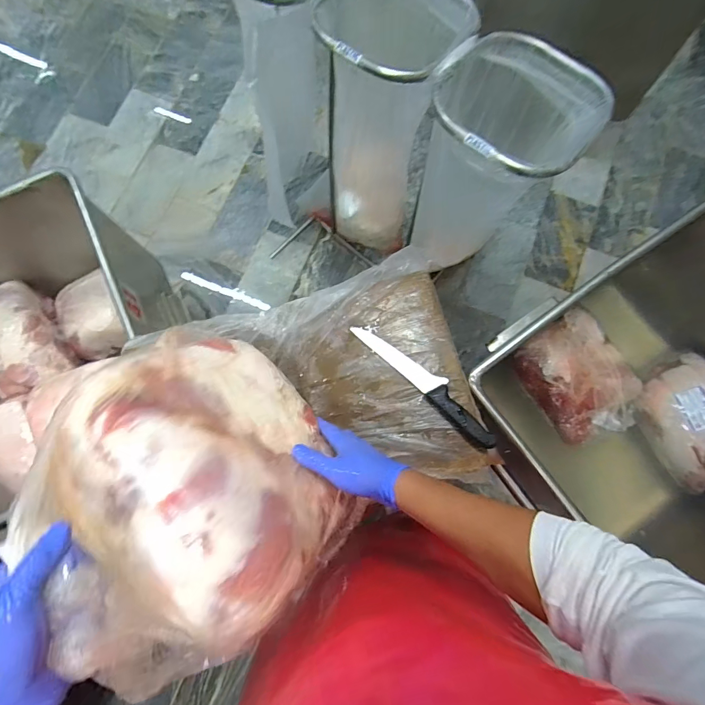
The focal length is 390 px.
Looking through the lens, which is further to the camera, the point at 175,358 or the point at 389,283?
the point at 389,283

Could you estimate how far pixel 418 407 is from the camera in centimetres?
67.6

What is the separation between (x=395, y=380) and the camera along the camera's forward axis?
68.8cm

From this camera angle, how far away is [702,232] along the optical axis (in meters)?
0.895

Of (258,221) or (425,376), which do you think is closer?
(425,376)

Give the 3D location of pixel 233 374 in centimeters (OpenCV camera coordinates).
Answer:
(-16.0, 3.0, 52.8)

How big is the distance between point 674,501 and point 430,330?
2.851 ft

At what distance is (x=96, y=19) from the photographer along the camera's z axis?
1582 millimetres

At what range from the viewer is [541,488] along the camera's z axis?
0.761 meters

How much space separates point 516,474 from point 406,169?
83.0cm

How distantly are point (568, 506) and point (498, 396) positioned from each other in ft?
1.294

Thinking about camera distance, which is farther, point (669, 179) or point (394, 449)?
point (669, 179)

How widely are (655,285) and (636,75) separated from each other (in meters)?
0.619

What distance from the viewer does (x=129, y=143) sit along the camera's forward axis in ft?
5.035

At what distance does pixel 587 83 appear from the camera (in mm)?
759

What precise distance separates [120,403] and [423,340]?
1.552 ft

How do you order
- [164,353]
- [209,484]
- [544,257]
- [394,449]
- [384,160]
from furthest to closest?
[544,257], [384,160], [394,449], [164,353], [209,484]

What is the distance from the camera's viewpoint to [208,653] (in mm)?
423

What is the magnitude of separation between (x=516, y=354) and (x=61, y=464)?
38.97 inches

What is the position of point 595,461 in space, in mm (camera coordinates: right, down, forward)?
(633, 284, 1023)

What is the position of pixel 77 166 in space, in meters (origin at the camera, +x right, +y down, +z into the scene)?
(-1.024, -0.694, 1.468)

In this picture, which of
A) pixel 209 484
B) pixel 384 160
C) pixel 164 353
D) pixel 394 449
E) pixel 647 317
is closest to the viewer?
pixel 209 484

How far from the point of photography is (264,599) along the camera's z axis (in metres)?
0.416
